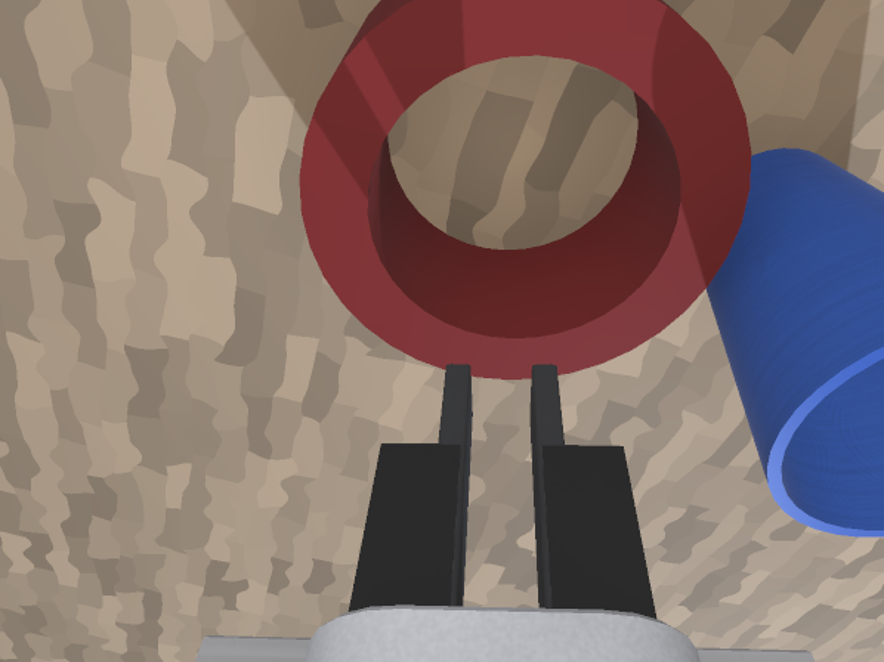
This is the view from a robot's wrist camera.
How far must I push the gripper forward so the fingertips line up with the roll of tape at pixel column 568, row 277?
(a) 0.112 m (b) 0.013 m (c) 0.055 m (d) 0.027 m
c
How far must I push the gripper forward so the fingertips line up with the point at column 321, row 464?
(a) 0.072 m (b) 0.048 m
a
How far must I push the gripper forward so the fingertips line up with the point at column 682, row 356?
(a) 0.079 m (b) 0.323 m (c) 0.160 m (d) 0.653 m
a
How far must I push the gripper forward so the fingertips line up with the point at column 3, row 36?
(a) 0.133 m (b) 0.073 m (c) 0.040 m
b
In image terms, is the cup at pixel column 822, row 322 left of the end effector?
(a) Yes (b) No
b
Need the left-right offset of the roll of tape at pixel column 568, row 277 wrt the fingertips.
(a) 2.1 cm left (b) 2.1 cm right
b
